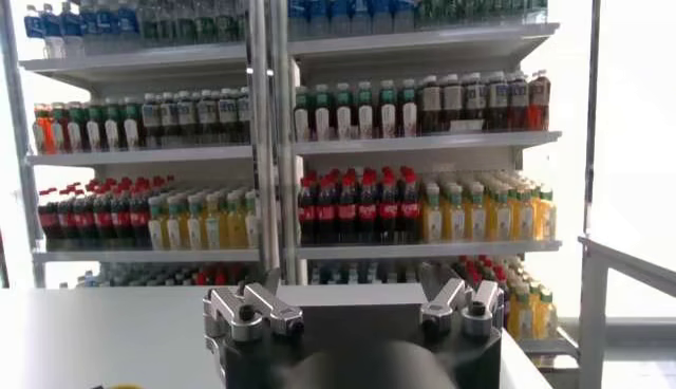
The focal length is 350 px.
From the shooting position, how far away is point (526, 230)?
1136mm

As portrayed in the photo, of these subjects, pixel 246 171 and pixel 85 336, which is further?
pixel 246 171

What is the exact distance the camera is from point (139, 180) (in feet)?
4.757

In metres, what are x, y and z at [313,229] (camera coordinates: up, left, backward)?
(-0.107, 0.099, -1.213)

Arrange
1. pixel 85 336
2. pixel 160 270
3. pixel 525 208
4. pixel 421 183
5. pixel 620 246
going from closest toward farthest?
pixel 85 336
pixel 620 246
pixel 525 208
pixel 421 183
pixel 160 270

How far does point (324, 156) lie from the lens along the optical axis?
4.923 ft

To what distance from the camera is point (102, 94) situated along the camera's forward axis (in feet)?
5.242

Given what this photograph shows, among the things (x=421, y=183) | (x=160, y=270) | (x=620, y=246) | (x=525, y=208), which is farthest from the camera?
(x=160, y=270)

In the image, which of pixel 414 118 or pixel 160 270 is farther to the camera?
pixel 160 270

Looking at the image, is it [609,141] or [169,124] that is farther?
[609,141]

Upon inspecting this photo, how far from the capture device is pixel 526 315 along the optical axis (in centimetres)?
115.6

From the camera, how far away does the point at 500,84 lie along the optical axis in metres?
1.125

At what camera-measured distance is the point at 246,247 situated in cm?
123.8

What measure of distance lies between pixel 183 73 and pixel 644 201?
209.2 cm

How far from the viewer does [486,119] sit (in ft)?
3.823

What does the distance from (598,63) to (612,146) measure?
2.485 feet

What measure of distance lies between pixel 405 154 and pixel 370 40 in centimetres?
51.0

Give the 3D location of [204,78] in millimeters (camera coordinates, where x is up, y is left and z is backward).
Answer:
(499, 573, -1453)

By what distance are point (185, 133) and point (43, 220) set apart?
2.053 feet

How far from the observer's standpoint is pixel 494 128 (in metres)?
1.166

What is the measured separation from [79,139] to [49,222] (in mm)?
330

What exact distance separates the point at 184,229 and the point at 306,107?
61.8 cm

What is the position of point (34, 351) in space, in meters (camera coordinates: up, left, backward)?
(-0.219, 0.441, -0.499)
